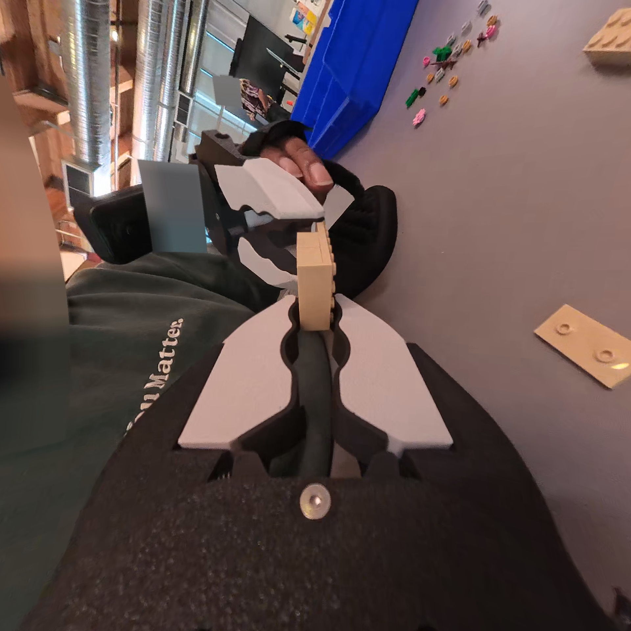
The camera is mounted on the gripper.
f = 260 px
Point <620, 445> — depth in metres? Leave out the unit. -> 0.088
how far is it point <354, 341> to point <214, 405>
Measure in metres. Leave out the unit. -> 0.050
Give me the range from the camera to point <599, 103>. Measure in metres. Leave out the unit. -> 0.128
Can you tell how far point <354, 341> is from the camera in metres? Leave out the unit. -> 0.096
